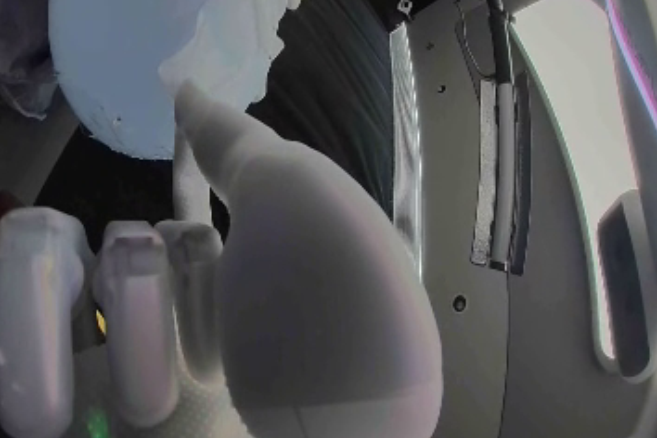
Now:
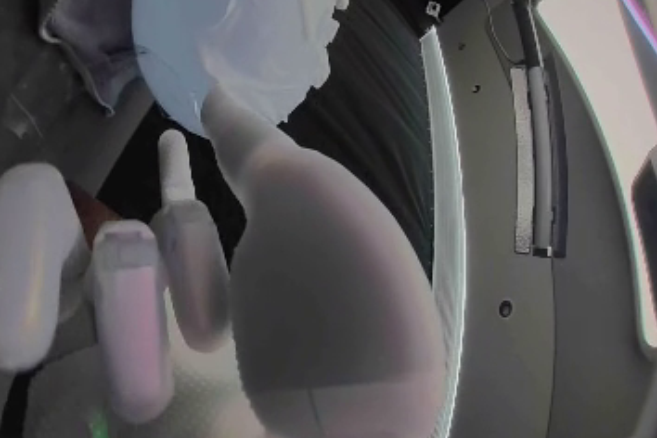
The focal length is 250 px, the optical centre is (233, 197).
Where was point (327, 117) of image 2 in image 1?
[290, 106]
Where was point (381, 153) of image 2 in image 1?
[343, 144]
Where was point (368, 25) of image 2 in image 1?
[338, 14]
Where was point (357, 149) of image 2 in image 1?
[318, 140]
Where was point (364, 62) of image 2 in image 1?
[331, 52]
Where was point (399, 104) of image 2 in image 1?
[364, 97]
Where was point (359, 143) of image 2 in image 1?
[321, 134]
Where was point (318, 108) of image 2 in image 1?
[281, 96]
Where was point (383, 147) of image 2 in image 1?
[345, 139]
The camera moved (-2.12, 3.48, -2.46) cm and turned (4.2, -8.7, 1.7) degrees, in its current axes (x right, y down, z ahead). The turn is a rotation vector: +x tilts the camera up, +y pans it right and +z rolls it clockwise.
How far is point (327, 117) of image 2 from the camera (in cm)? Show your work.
In image 1: (290, 106)
Lens distortion: too large to triangulate
Depth by eye ~ 111.5 cm
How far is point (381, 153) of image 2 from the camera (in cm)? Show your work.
In image 1: (343, 144)
Lens distortion: too large to triangulate
Depth by eye ~ 123.4 cm
